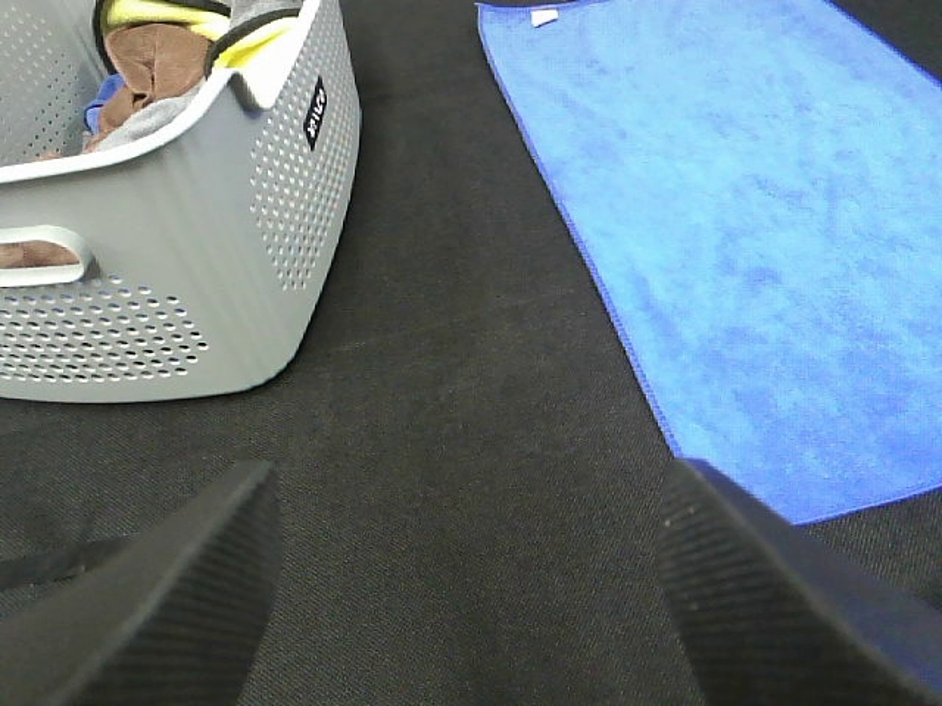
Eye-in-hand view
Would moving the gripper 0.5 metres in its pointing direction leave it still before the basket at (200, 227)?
No
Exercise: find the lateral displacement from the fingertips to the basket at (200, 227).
Left 12.7 centimetres
